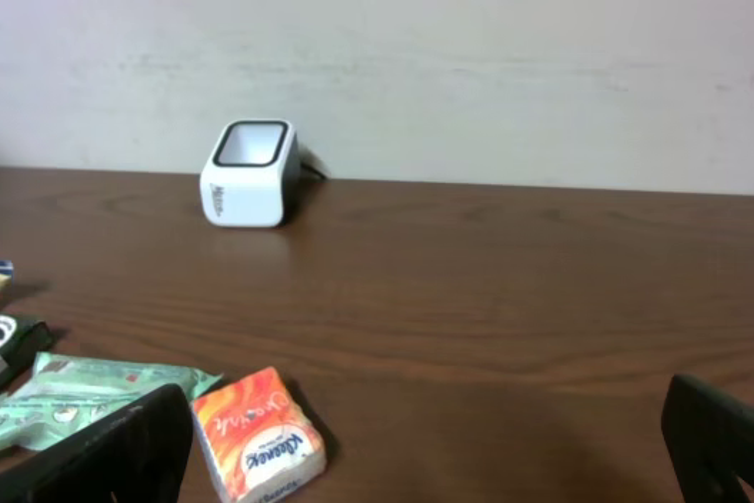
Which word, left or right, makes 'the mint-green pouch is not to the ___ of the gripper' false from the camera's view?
left
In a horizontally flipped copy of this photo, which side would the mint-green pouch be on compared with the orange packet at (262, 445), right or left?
right
